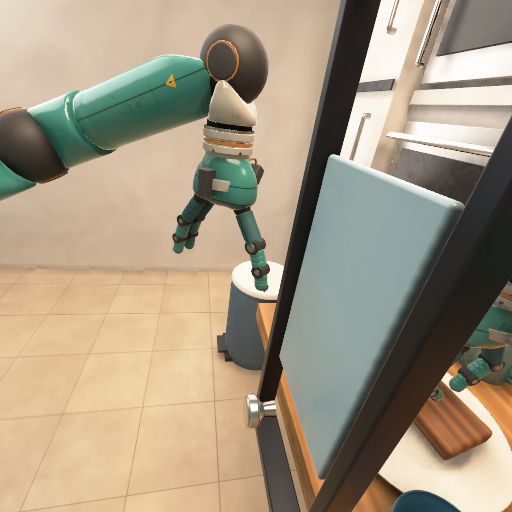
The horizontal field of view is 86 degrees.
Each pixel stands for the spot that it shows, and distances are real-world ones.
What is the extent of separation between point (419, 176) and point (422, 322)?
3.680 feet

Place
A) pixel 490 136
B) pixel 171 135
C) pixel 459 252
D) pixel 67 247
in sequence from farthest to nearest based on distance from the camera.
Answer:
pixel 67 247 > pixel 171 135 > pixel 490 136 > pixel 459 252

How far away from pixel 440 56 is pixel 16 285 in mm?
2641

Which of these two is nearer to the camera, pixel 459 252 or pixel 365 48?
pixel 459 252

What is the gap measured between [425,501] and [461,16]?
129.1 centimetres

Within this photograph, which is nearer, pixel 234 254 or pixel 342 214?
pixel 342 214

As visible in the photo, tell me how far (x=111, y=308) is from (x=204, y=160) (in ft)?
5.870

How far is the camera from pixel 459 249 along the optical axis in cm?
9.4

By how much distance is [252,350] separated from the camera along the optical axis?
144.4cm

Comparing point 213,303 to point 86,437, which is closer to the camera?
point 86,437

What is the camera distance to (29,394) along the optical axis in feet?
4.077

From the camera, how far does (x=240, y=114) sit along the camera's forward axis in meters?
0.281

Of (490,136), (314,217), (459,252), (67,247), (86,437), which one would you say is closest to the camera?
(459,252)

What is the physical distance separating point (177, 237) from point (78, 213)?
1.925m

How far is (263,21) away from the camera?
159.8cm

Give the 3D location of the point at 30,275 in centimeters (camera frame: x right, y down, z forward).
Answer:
(-164.6, 14.2, 198.7)

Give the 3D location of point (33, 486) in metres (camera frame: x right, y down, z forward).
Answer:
(-0.789, 0.818, 0.965)

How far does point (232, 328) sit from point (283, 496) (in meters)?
1.189

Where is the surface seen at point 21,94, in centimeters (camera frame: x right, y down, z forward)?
(-134.4, -92.6, 156.0)

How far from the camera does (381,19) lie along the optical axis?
3.928ft

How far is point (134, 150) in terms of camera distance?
180.2 centimetres

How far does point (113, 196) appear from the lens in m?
1.917

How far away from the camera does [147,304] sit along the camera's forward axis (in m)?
1.883
